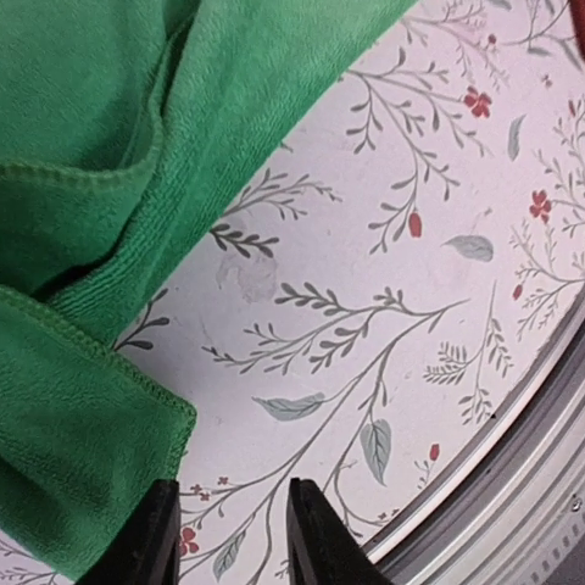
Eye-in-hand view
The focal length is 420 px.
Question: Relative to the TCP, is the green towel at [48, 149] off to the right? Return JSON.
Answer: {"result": false}

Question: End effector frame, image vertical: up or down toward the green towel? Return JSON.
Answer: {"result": "up"}

